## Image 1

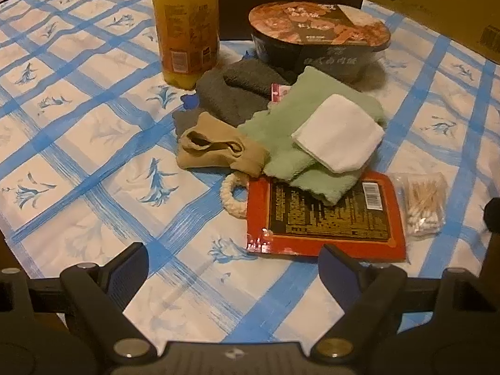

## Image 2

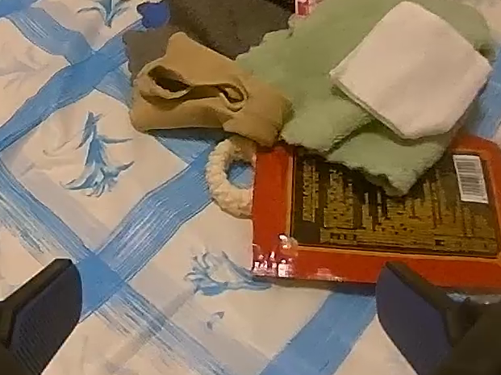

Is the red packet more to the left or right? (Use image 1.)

right

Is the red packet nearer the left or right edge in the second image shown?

right

